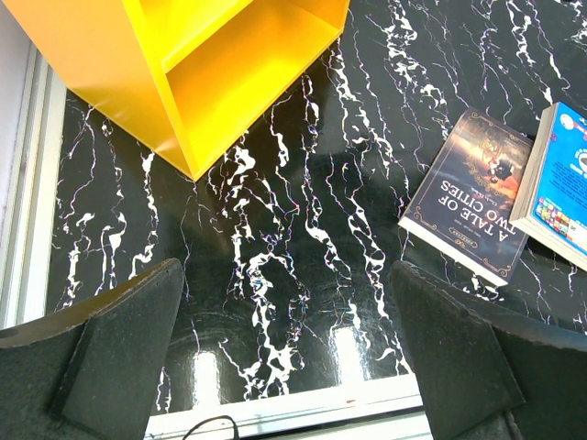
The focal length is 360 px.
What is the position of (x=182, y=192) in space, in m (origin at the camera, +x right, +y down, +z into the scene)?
(-0.143, -0.040, 0.454)

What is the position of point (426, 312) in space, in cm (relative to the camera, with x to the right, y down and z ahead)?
(4.2, 2.8, 11.3)

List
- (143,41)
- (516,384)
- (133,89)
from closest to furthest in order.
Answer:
(516,384)
(143,41)
(133,89)

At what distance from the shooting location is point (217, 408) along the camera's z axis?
0.37m

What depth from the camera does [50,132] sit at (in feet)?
1.55

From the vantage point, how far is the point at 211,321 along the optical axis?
0.40 m

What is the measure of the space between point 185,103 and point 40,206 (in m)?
0.22

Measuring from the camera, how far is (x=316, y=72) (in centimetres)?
53.7

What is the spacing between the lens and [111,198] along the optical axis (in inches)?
17.50

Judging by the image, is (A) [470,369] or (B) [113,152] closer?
(A) [470,369]

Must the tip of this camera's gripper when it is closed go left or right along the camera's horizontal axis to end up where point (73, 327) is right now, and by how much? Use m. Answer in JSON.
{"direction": "left", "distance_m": 0.046}

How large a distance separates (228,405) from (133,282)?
12.22 inches

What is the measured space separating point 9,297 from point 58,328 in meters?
0.42

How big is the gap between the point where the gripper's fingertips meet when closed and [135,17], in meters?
0.21

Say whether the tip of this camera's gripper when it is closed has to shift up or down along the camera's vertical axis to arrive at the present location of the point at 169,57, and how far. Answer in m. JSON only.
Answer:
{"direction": "up", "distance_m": 0.156}

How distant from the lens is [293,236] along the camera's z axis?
44.2 cm

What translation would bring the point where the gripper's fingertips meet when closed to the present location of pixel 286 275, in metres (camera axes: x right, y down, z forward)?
(-0.008, 0.042, 0.275)

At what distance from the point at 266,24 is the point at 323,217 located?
32.5cm

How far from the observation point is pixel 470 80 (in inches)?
21.71

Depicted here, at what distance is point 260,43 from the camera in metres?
0.53

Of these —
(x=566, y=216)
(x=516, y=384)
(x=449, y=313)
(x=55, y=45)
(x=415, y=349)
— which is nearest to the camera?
(x=516, y=384)

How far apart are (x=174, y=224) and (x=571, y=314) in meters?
0.49

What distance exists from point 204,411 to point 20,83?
1.634ft

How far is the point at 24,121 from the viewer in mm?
476

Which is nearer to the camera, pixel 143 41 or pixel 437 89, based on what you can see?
pixel 143 41

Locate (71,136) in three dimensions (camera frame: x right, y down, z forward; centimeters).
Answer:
(-29.9, -11.6, 47.2)
